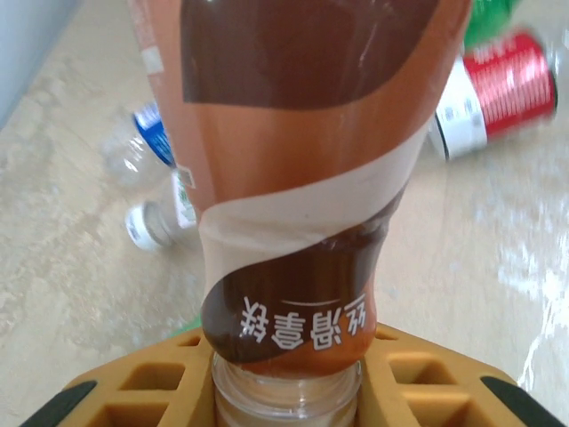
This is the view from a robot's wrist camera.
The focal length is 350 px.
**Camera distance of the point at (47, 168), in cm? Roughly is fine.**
About 40cm

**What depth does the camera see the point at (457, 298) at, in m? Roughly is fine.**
About 0.22m

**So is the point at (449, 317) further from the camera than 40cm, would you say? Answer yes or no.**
No

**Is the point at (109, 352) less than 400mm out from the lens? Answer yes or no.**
Yes

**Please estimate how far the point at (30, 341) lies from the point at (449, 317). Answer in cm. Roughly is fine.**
About 35cm

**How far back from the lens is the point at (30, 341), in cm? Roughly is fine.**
About 31cm

